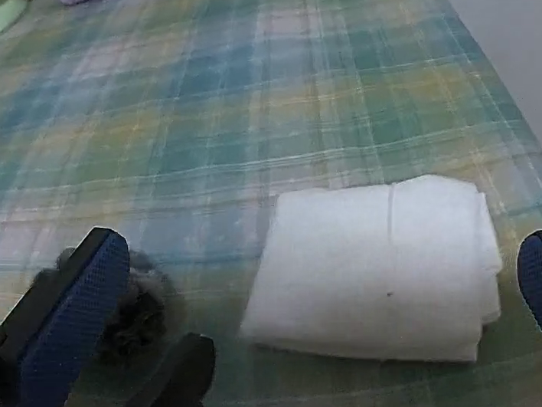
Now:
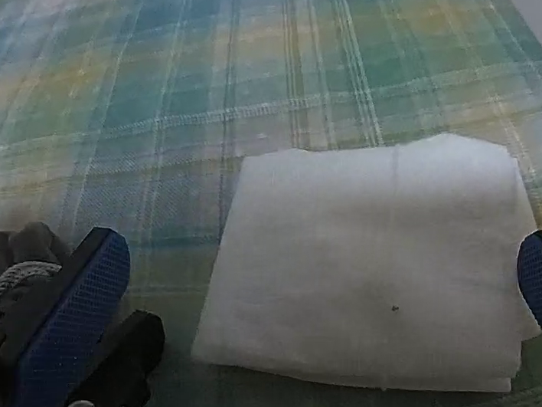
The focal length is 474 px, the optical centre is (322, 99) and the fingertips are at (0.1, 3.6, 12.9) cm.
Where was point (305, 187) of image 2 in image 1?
[326, 216]
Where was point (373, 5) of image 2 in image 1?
[379, 77]
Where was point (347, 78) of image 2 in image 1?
[357, 136]
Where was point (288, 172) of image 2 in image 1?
[312, 205]
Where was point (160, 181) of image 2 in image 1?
[209, 214]
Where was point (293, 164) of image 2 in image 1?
[316, 199]
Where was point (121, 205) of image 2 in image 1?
[178, 232]
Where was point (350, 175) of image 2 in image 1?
[360, 207]
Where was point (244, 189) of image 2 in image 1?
[278, 219]
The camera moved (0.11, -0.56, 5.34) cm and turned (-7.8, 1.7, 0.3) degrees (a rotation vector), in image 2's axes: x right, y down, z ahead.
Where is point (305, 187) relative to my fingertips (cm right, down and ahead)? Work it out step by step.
Same point in image 1: (326, 216)
Lens distortion: small
Corrected for the turn = (326, 216) rotated by (7.8, -1.7, -0.3) degrees = (312, 149)
Parallax in y = 149 − 187 = -38 px
Pixels from centre = 149 − 99 = 50 px
Depth = (focal length × move down − pixels from centre × move ahead) ÷ parallax = (474 × (-0.56) − 50 × 5.34) ÷ (-38) = (-265.44 − 267) ÷ (-38) = -532.44 ÷ (-38) = 14.0 cm
Right of the camera = (x − centre x) × depth ÷ focal length = (305 − 322) × 14.0 ÷ 474 = -0.5 cm
Down from the camera = (y − centre y) × depth ÷ focal length = (187 − 99) × 14.0 ÷ 474 = 2.6 cm
Offset = (right, down, depth) − fingertips = (-0.5, 2.6, 14.0) − (0.1, 3.6, 12.9) = (-0.6, -1.0, 1.1) cm
Between the fingers? maybe
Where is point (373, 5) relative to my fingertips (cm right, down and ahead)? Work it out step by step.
Same point in image 1: (379, 77)
Lens distortion: small
Corrected for the turn = (379, 77) rotated by (7.8, -1.7, -0.3) degrees = (365, 11)
Parallax in x = 365 − 373 = -8 px, too small to triangulate
Depth ≈ 24.4 cm
Right of the camera = (x − centre x) × depth ÷ focal length = (373 − 322) × 24.4 ÷ 474 = 2.6 cm
Down from the camera = (y − centre y) × depth ÷ focal length = (5 − 99) × 24.4 ÷ 474 = -4.8 cm
Offset = (right, down, depth) − fingertips = (2.6, -4.8, 24.4) − (0.1, 3.6, 12.9) = (2.5, -8.4, 11.5) cm
Between the fingers? no
